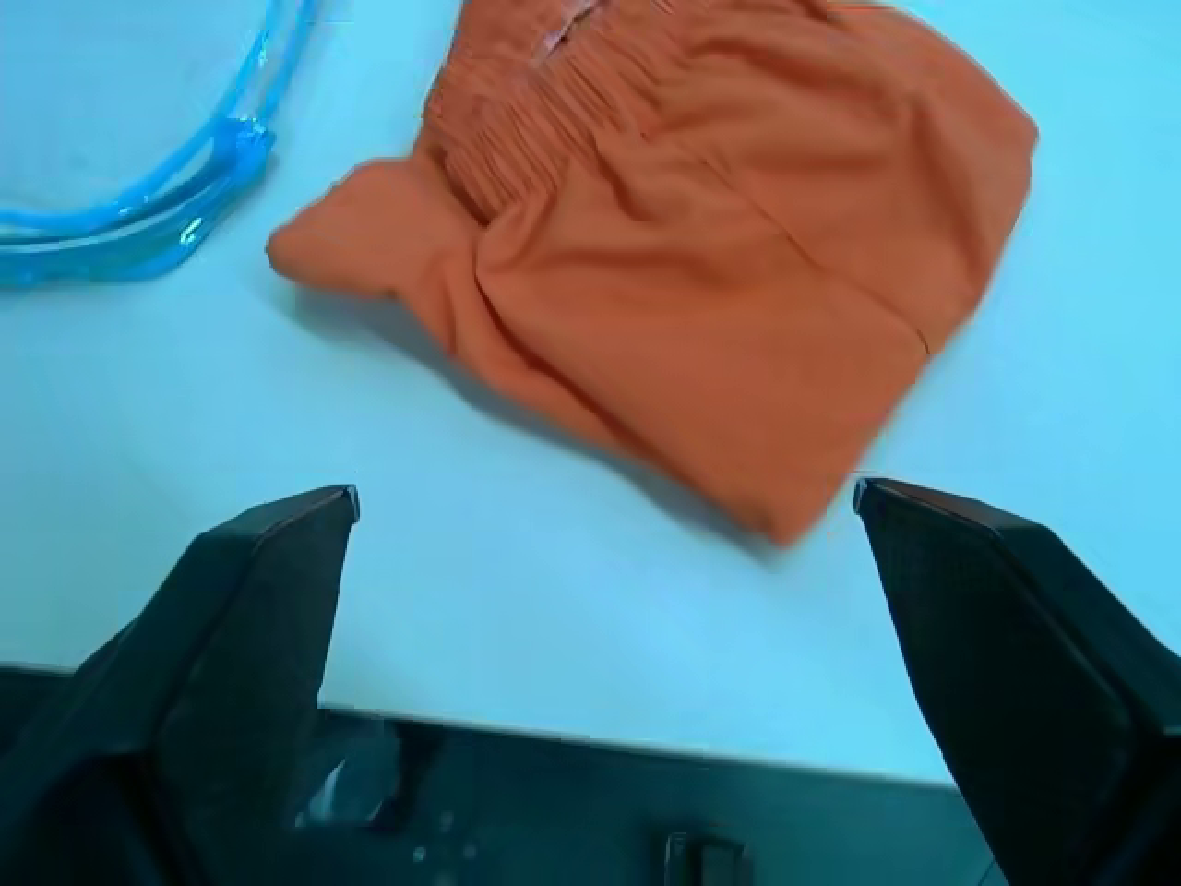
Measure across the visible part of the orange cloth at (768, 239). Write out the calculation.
Physical size ≈ 18.3 cm
Endpoints: (447, 64), (948, 337)
Size in pixels = √((948 − 447)² + (337 − 64)²) = 571 px
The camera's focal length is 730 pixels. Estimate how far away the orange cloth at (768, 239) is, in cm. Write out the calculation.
Distance = focal length × physical size ÷ size in pixels = 730 × 18.3 ÷ 571 = 23.4 cm
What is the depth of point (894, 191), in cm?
23.0
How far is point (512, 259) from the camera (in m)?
0.223
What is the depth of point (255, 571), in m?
0.071
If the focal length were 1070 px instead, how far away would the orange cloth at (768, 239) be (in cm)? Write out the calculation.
Distance = focal length × physical size ÷ size in pixels = 1070 × 18.3 ÷ 571 = 34.3 cm
